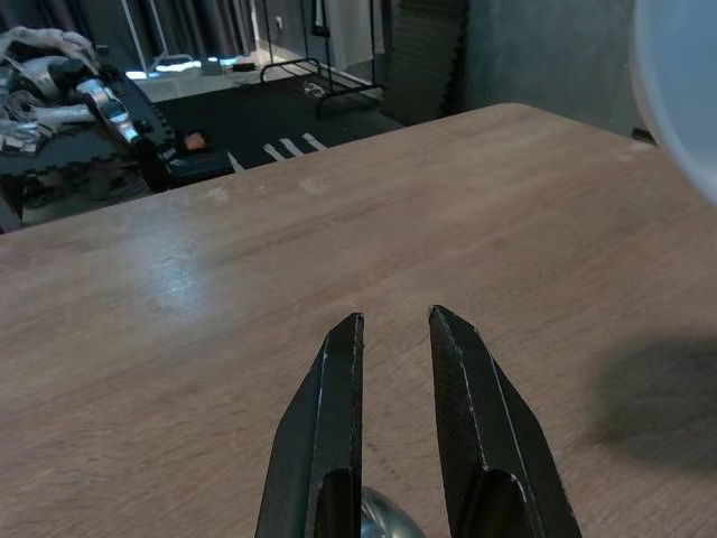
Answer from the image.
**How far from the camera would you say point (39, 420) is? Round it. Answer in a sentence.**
The range from the camera to point (39, 420) is 23 centimeters.

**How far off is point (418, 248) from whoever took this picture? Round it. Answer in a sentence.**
The distance from the camera to point (418, 248) comes out to 34 centimeters.

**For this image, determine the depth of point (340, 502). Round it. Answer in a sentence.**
The depth of point (340, 502) is 6 centimeters.

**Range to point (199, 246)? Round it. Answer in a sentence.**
From where the picture was taken, point (199, 246) is about 36 centimeters away.

